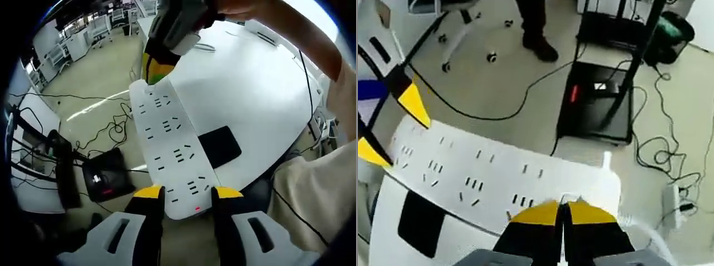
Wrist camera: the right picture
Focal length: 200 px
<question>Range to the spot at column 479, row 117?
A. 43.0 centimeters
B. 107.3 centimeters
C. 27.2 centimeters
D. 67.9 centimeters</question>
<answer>B.</answer>
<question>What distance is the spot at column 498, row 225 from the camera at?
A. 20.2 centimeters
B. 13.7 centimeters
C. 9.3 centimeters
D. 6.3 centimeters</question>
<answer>B.</answer>
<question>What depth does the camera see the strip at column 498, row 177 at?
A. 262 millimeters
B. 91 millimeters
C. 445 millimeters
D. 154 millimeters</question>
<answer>D.</answer>
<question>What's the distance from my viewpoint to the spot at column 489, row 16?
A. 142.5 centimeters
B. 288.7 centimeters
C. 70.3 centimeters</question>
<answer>A.</answer>
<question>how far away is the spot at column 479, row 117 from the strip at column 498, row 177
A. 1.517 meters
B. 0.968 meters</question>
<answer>B.</answer>
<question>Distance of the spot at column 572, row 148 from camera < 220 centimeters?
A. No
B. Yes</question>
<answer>B.</answer>
